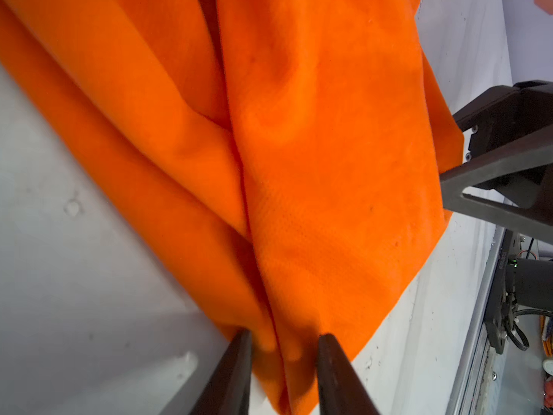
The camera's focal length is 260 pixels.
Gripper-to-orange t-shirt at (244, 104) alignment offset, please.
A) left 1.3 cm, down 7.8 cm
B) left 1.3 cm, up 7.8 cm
B
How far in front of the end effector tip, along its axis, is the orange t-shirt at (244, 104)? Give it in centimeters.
1.6 cm
